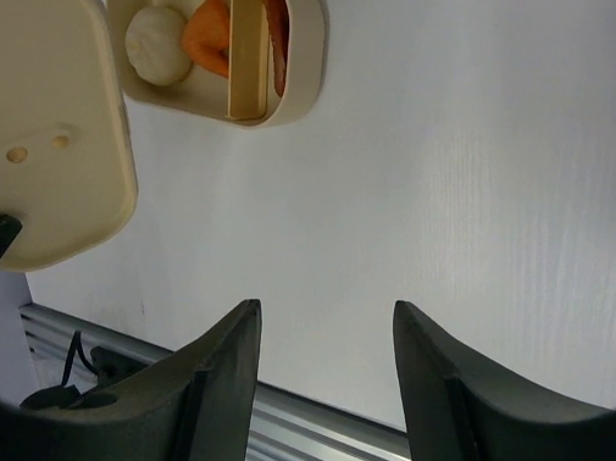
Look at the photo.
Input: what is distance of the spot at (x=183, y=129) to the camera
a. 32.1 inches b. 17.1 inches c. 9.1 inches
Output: b
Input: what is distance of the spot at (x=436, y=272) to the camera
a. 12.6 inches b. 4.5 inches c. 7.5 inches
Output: a
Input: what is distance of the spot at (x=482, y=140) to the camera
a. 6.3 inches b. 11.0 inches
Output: b
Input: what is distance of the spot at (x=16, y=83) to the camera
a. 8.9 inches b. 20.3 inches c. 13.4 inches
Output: a
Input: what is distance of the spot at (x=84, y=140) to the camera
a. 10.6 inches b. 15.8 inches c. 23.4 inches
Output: a
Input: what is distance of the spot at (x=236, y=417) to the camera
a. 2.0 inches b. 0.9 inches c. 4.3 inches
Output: c
